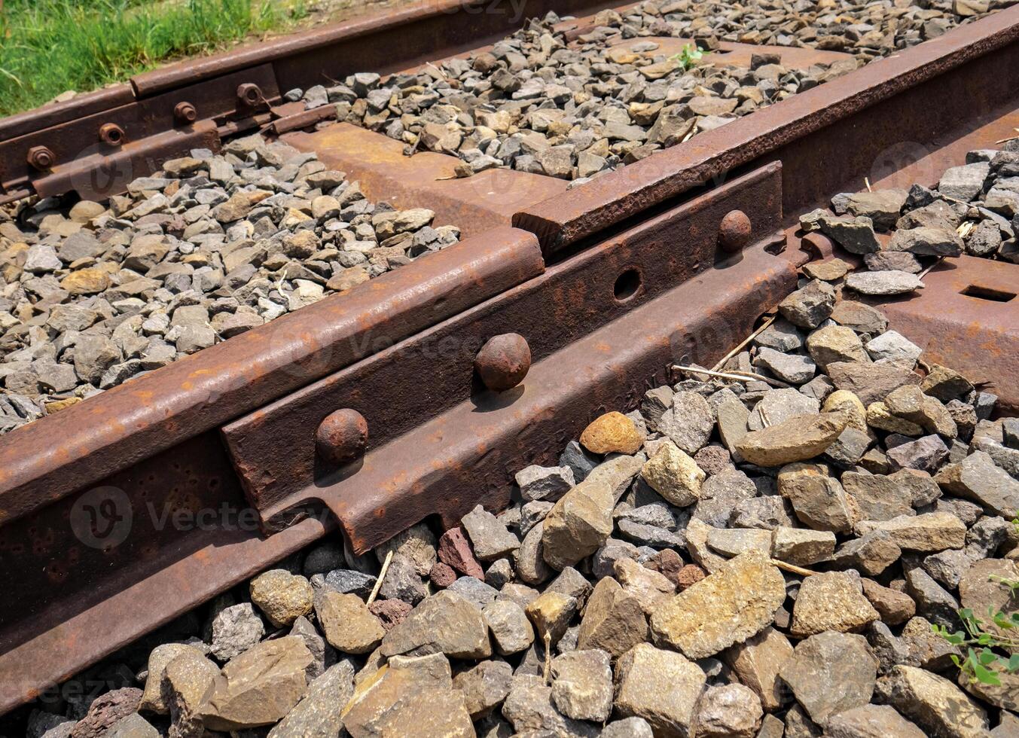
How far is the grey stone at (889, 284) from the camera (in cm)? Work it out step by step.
Edges: (845, 285), (922, 282)
True size ≈ 6.9 cm
Size in pixels = √((922 − 845)² + (285 − 282)²) = 77 px
Focal length ≈ 820 px
Depth = focal length × true size / size in pixels = 820 × 6.9 / 77 = 73.5 cm
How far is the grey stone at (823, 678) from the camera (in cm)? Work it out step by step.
Edges: (792, 692), (871, 648)
True size ≈ 5.1 cm
Size in pixels = √((871 − 792)² + (692 − 648)²) = 90 px
Depth = focal length × true size / size in pixels = 820 × 5.1 / 90 = 46.5 cm
